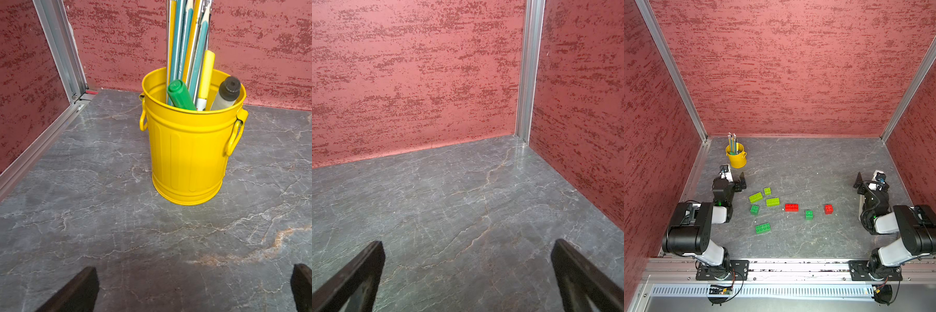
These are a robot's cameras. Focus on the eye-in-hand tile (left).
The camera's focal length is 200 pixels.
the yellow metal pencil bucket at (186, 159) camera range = 18.4 centimeters.
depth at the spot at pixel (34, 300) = 17.9 centimeters.
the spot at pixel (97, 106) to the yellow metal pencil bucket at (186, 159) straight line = 26.0 centimeters.
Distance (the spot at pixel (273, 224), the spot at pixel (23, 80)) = 42.6 centimeters.
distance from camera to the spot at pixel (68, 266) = 19.4 centimeters.
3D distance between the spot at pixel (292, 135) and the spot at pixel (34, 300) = 38.0 centimeters.
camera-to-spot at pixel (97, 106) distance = 39.1 centimeters.
